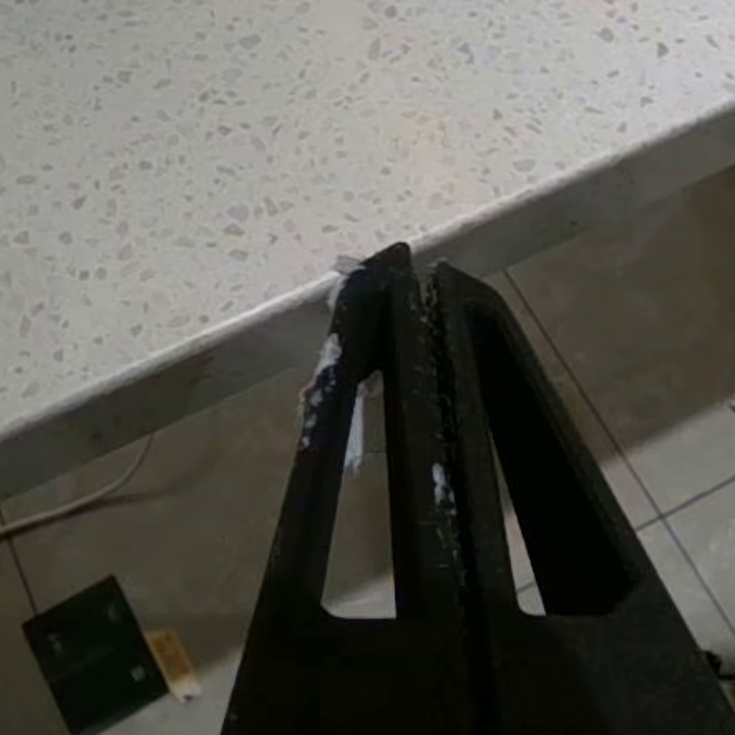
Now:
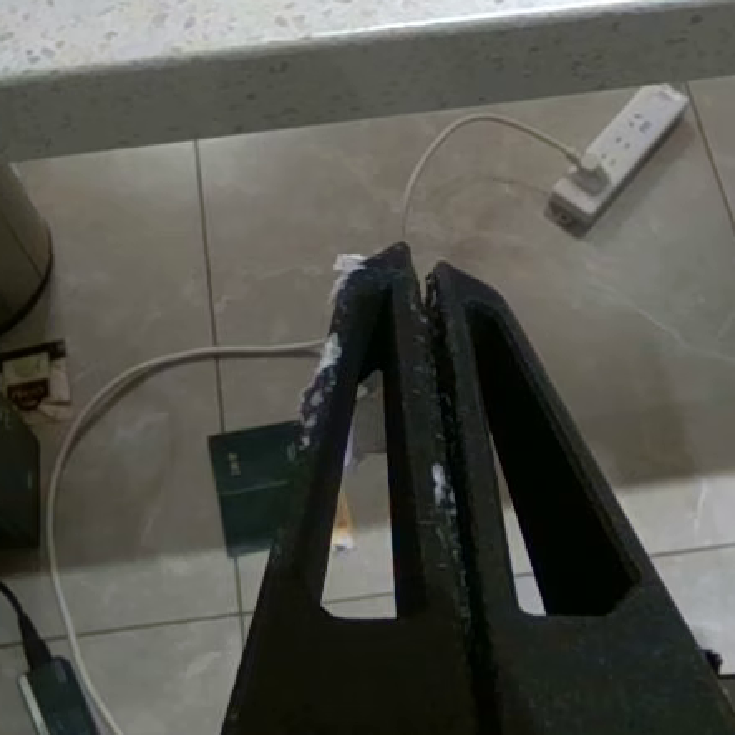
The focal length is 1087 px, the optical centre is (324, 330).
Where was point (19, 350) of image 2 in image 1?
out of view
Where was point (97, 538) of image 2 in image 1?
out of view
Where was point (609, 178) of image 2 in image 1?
hidden
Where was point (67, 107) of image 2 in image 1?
out of view
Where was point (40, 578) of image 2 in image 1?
out of view
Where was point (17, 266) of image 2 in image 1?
out of view
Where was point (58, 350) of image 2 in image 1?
out of view
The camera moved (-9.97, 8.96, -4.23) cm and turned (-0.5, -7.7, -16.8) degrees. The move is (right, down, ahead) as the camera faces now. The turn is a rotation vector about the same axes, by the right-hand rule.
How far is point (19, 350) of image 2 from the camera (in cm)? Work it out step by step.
Same point in image 1: out of view, so can't triangulate
Estimated depth ≈ 117.5 cm
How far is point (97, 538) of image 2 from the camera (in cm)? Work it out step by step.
Same point in image 1: out of view, so can't triangulate
Estimated depth ≈ 108.7 cm
